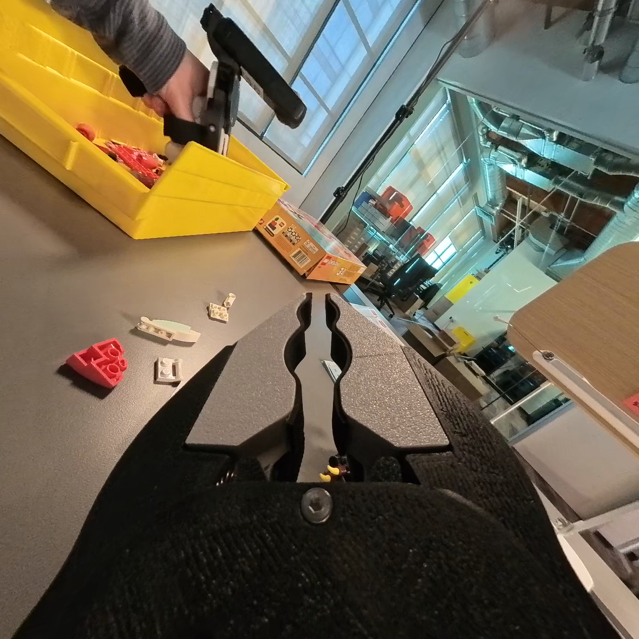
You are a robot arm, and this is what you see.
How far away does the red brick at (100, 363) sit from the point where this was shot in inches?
5.4
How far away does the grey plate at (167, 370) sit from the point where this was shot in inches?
6.4
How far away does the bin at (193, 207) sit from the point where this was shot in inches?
10.6
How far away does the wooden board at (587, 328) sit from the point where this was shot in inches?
14.1
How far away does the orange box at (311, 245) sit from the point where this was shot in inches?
18.1
